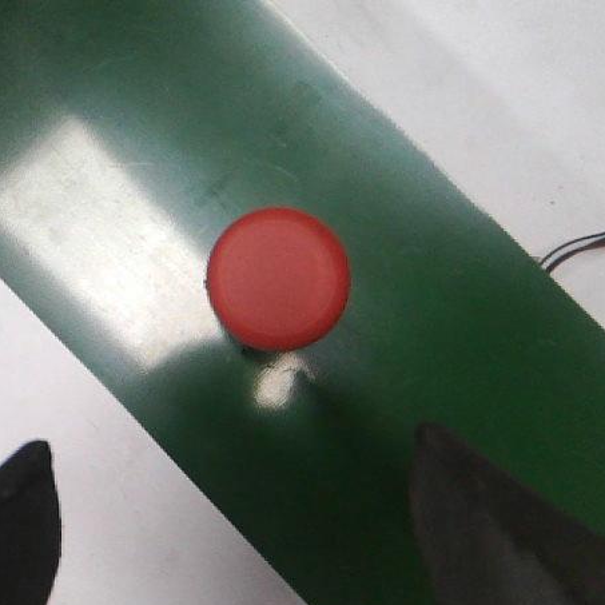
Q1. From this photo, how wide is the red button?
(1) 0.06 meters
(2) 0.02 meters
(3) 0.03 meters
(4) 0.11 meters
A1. (3)

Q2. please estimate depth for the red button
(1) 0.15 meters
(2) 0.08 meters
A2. (1)

